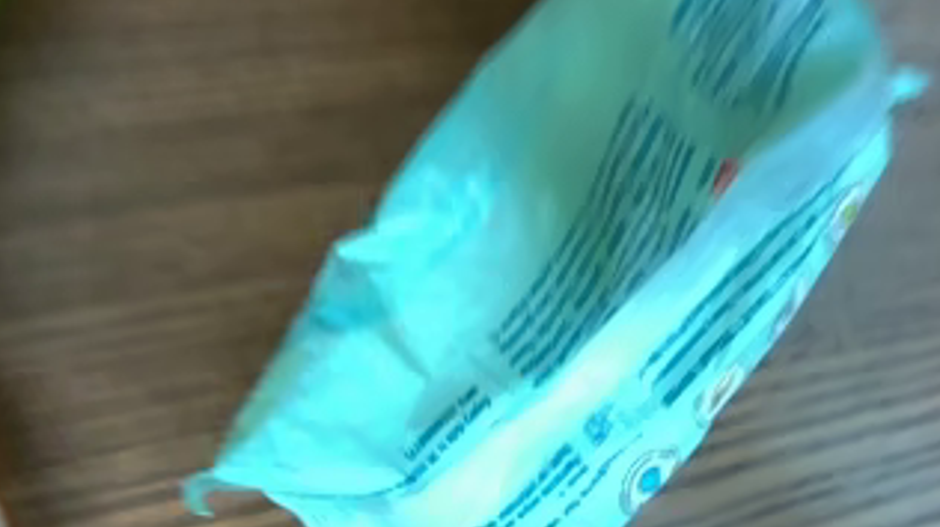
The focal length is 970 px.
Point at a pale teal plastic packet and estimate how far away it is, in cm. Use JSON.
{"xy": [548, 311], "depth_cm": 13.5}
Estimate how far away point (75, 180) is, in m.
0.140
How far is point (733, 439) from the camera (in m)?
0.199
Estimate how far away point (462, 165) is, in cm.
14.1
